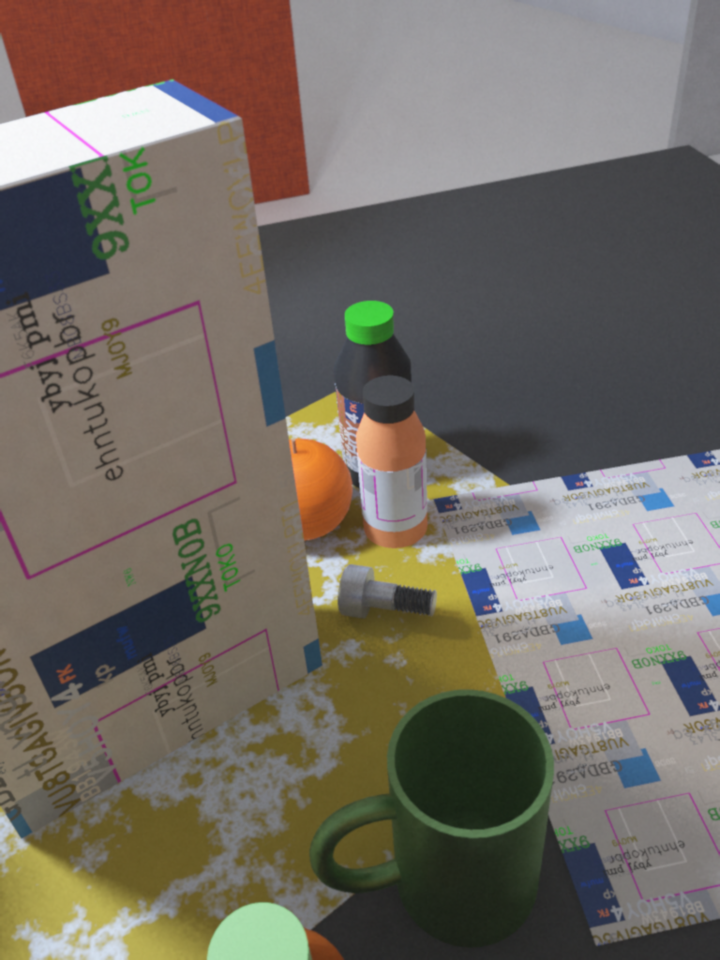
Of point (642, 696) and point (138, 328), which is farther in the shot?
point (642, 696)

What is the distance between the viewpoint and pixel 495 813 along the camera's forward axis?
0.436 m

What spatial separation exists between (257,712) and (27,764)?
0.405 feet

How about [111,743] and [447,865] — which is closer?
[447,865]

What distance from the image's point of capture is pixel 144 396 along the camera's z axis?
0.353m

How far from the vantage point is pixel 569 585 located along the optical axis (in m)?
0.552

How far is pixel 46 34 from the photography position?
7.225 feet

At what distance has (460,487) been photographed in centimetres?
62.5

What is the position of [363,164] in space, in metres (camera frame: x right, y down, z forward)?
(0.010, -0.969, 2.791)

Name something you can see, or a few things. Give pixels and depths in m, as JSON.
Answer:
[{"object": "bottle", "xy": [392, 464], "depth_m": 0.539}, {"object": "mug", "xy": [457, 786], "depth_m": 0.428}]

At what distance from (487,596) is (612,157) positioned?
8.156 ft

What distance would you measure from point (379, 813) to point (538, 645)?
190 millimetres

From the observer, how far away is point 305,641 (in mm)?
496

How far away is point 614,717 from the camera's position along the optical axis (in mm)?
481

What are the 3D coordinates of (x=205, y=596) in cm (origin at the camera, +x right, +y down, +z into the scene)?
(-7.3, 5.6, 43.3)

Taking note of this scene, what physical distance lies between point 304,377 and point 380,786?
1.217 feet

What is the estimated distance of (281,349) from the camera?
772mm

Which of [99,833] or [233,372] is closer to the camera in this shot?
[233,372]
